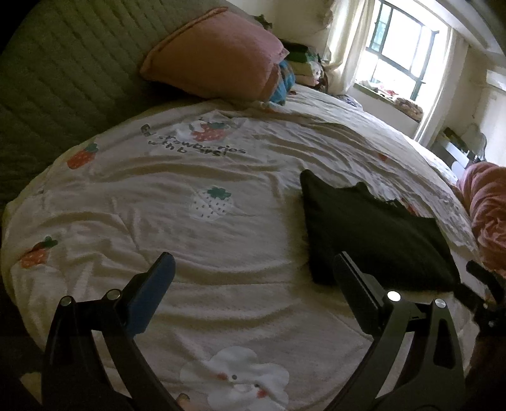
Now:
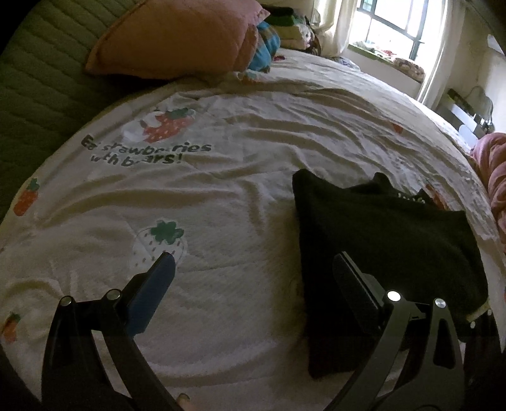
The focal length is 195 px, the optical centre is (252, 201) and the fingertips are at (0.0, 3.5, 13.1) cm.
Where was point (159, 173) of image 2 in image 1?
[210, 160]
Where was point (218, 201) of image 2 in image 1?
[252, 181]
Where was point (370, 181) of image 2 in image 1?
[353, 186]
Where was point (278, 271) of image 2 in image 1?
[289, 223]
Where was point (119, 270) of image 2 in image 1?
[181, 210]
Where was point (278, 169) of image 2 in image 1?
[290, 171]
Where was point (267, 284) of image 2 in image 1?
[283, 229]
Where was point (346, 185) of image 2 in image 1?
[335, 186]
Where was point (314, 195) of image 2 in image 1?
[313, 185]
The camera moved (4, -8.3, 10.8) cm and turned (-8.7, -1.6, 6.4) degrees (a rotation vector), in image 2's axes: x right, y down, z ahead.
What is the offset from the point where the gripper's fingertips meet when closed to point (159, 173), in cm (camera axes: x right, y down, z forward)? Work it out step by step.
In image 1: (210, 160)
Lens distortion: too large to triangulate
Depth by eye ≈ 23.1 cm
Right of the camera ≈ -12.1 cm
Down from the camera ≈ -3.6 cm
From the fingertips = (right, down, depth) - fingertips = (-12.1, -3.6, 23.1) - (0.0, 3.5, 13.1) = (-12.1, -7.1, 10.0) cm
Between the fingers? no
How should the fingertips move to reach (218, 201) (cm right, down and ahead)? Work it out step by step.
In image 1: (252, 181)
Lens distortion: small
With the camera's turn undone = (252, 181) rotated by (8.7, 1.6, -6.4) degrees = (254, 150)
Disparity in y = 150 - 201 = -51 px
Pixels from centre = 150 - 201 = -51 px
Depth = (focal length × move down - pixels from centre × move ahead) / disparity = (195 × (-8.3) - (-51) × 10.8) / (-51) = (-1618.5 - (-550.8)) / (-51) = -1067.7 / (-51) = 20.9 cm
Right of the camera = (x - centre x) × depth / focal length = (218 - 252) × 20.9 / 195 = -3.6 cm
Down from the camera = (y - centre y) × depth / focal length = (201 - 201) × 20.9 / 195 = 0.0 cm
From the fingertips = (right, down, depth) - fingertips = (-3.6, 0.0, 20.9) - (0.0, 3.5, 13.1) = (-3.6, -3.5, 7.8) cm
Between the fingers? no
